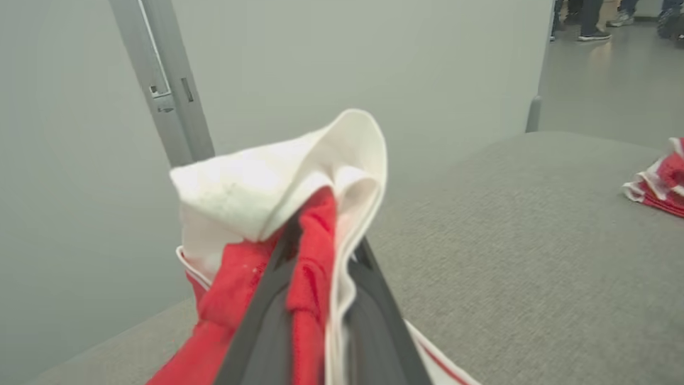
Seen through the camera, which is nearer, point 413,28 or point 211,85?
point 211,85

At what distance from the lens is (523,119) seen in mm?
1080

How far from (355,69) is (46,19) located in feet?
1.538

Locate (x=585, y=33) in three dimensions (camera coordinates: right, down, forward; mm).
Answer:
(2048, -1335, 3048)

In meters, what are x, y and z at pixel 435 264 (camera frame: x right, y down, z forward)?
(0.081, 0.062, 0.307)

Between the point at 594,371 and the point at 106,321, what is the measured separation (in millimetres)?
611

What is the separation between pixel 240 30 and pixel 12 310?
0.513 m

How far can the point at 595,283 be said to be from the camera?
0.892ft

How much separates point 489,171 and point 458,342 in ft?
0.928

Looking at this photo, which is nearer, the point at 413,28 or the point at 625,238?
the point at 625,238

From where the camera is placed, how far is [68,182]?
42.2cm

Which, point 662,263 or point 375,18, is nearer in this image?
point 662,263

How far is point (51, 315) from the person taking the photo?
1.502ft

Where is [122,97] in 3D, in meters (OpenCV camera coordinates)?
(-0.287, -0.125, 0.431)

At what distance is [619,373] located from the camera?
208 millimetres

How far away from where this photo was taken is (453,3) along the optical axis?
0.746 m

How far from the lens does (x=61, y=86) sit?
38.6 centimetres

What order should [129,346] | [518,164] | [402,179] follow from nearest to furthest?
[129,346] < [518,164] < [402,179]

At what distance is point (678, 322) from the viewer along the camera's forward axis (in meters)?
0.236

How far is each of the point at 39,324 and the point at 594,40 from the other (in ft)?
12.959

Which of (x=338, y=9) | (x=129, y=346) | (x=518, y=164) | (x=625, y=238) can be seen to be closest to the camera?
(x=129, y=346)

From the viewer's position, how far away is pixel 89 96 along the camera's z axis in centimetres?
40.8

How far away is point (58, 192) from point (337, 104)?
46.5 cm
